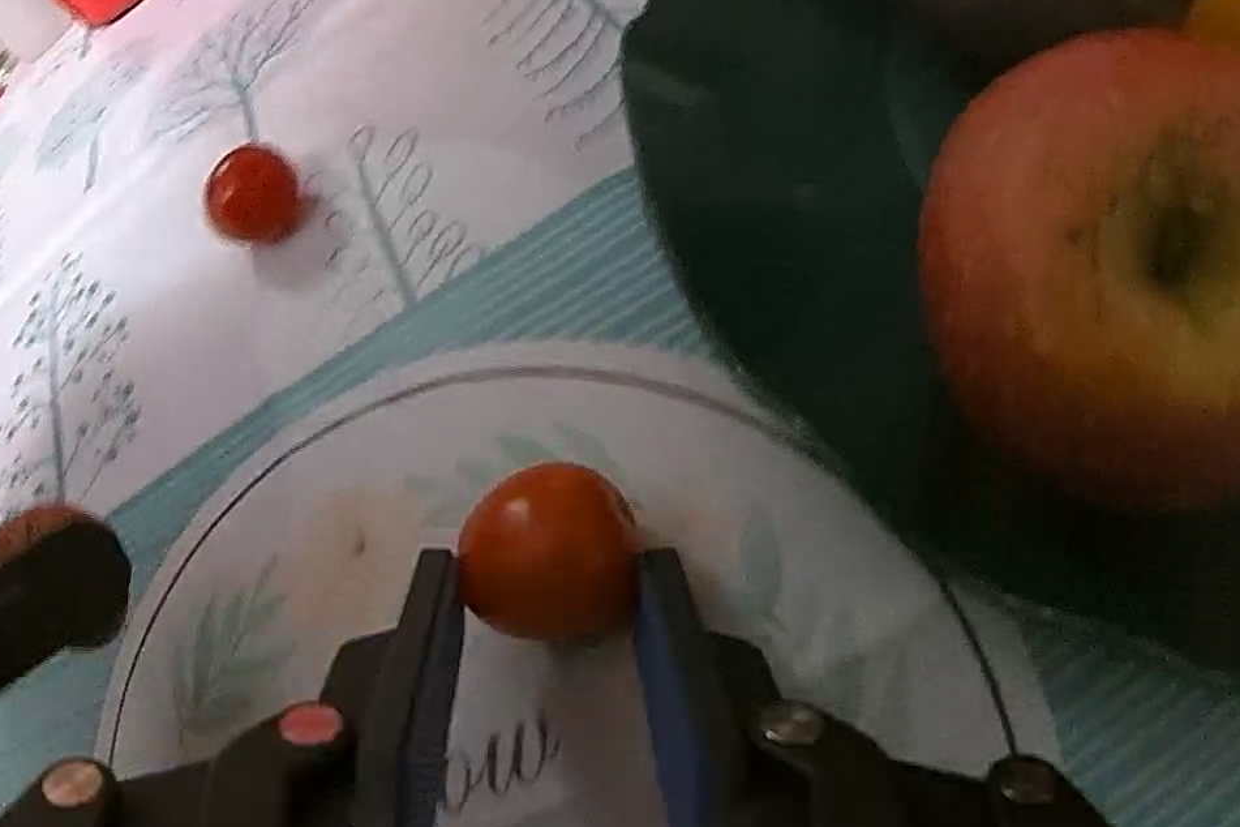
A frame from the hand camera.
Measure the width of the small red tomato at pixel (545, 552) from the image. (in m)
Roughly 0.027 m.
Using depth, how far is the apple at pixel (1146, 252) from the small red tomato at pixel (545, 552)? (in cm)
Roughly 8.8 cm.
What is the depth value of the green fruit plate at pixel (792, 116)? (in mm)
Roughly 147 mm.
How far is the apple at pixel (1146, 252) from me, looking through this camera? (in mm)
Roughly 66 mm.
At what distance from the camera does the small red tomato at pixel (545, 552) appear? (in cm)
Roughly 11.3 cm.
